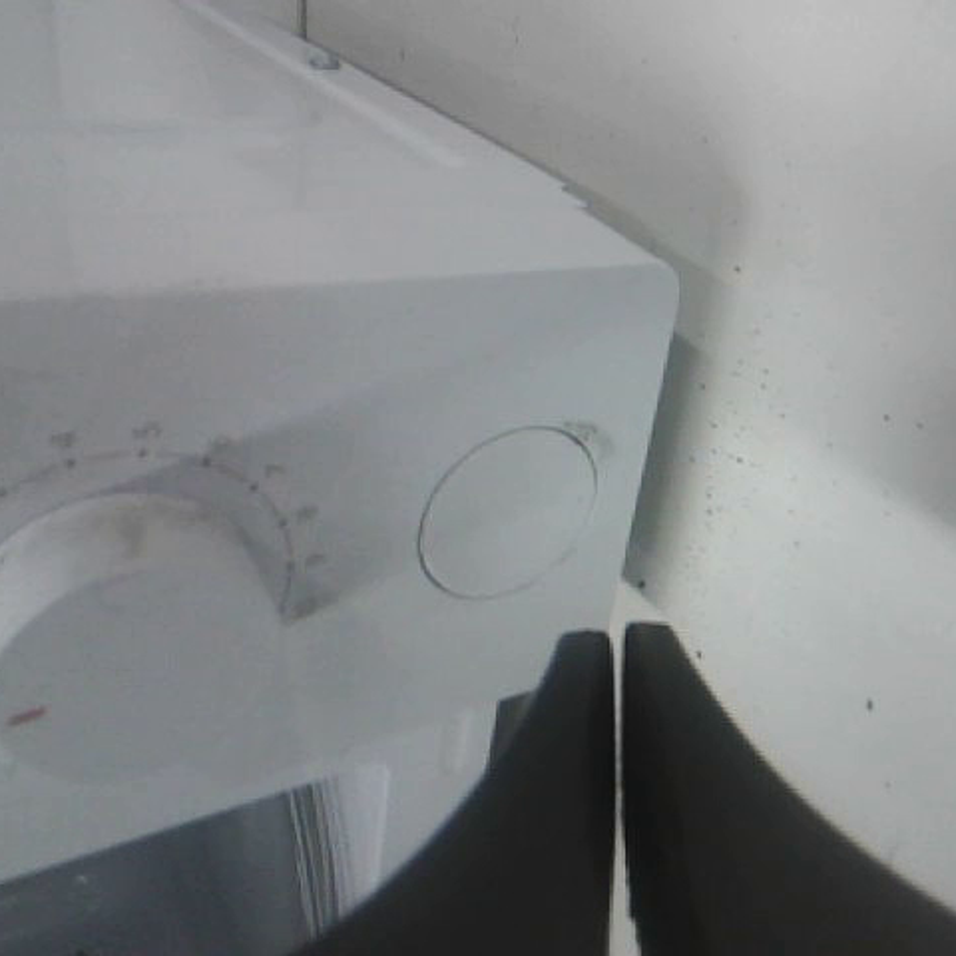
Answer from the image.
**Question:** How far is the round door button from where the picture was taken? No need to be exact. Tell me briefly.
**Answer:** Approximately 17 cm.

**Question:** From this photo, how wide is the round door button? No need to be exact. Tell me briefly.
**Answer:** Best guess: 3 cm.

